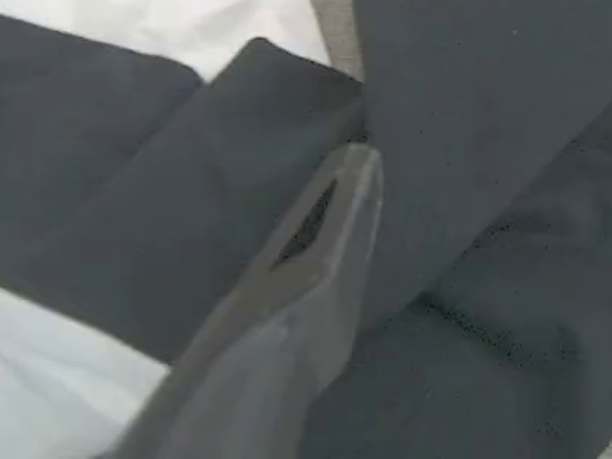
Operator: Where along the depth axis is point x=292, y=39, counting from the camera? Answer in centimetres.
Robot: It's roughly 20.4 centimetres from the lens.
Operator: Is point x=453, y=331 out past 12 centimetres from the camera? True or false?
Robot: True.
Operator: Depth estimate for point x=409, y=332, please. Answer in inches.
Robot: Depth: 7.1 inches.
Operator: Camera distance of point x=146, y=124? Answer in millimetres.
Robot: The camera is 187 millimetres from point x=146, y=124.
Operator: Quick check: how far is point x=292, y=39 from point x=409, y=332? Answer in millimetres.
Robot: approx 83 millimetres
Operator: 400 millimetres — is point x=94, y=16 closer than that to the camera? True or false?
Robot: True.
